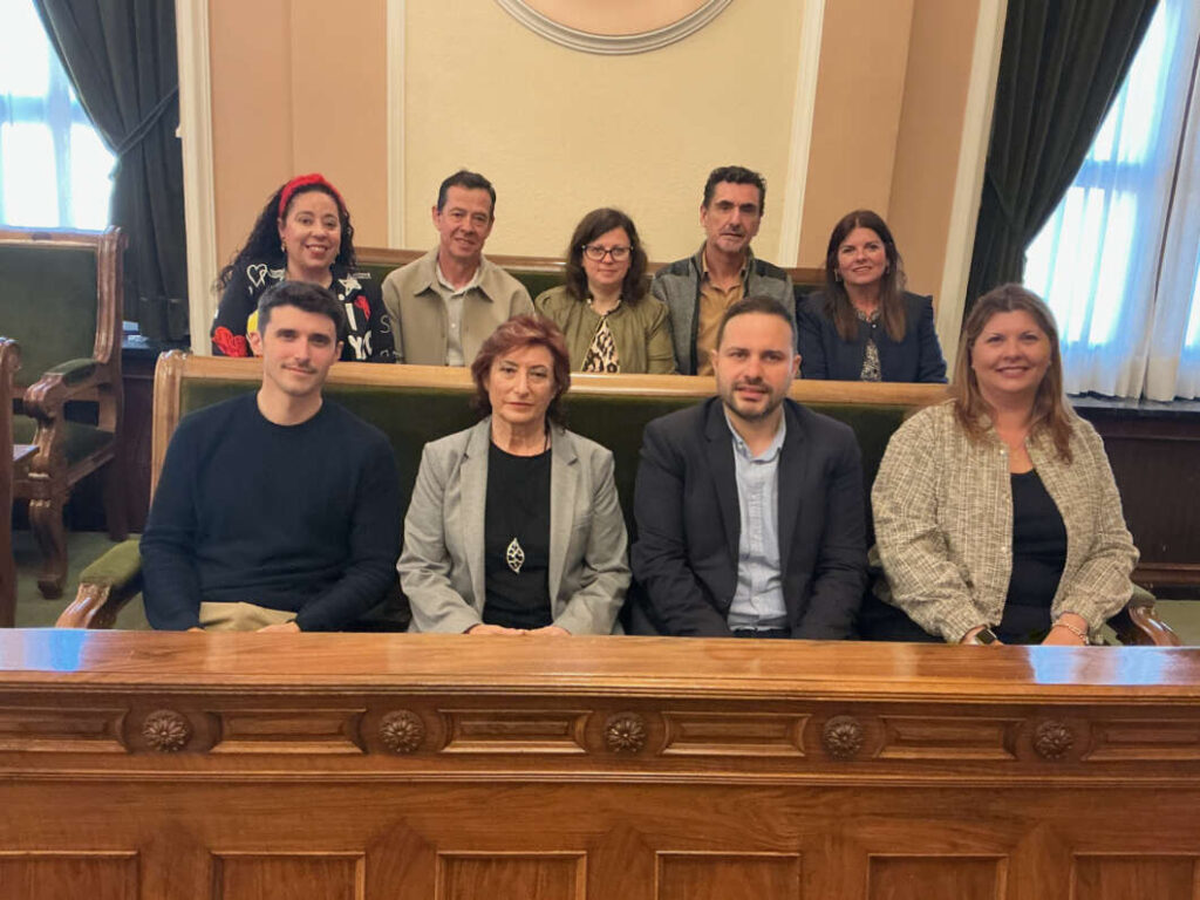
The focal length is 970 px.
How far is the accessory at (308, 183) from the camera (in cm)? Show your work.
Edge pixels: (277, 207), (345, 202)
True size ~ 18.2 cm
Apparent size = sqrt((345 - 277)**2 + (207 - 202)**2) = 68 px
Depth = focal length * true size / apparent size = 970 * 18.2 / 68 = 259.6 cm
